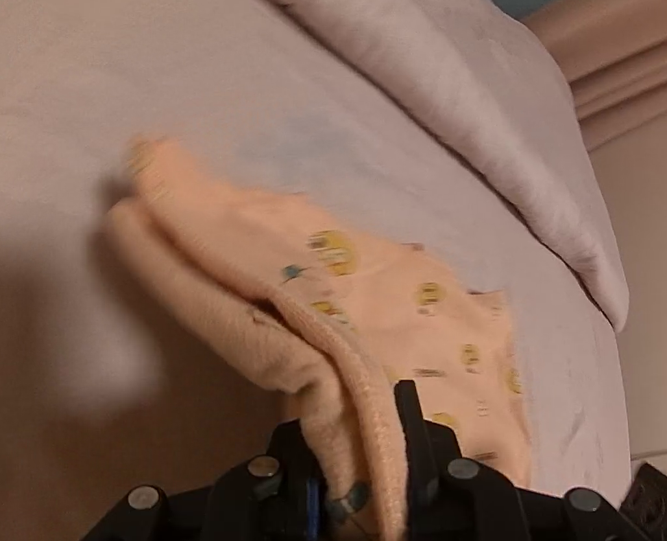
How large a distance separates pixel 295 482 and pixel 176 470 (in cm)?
9.7

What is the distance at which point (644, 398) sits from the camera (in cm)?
83.4

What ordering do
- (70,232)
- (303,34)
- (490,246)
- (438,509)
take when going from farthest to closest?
(490,246)
(303,34)
(70,232)
(438,509)

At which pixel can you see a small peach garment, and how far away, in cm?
(370, 289), 25.0 cm

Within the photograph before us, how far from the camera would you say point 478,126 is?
1.172 feet

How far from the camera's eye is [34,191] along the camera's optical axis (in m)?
0.139

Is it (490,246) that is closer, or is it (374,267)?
(374,267)

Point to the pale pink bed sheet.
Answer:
[13, 94]

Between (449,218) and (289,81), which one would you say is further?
(449,218)

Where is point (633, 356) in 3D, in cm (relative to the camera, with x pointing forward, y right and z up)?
(88.5, 84.4, -23.3)

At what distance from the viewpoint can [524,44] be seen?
70.7cm

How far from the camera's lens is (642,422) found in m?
0.823

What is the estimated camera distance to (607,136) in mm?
987

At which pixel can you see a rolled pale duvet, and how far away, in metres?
(403, 30), 0.296 metres

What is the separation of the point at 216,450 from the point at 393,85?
304 millimetres

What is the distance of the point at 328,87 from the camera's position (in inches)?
11.62

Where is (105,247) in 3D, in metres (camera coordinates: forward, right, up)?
(0.158, -0.101, 0.011)

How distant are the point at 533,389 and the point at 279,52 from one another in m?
0.395

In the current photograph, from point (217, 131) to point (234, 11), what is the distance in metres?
0.123

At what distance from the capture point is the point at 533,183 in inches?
16.42
